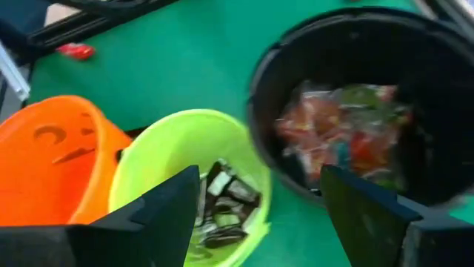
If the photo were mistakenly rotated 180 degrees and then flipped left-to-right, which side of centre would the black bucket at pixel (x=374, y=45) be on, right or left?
right
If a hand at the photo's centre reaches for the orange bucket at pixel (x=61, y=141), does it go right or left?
left
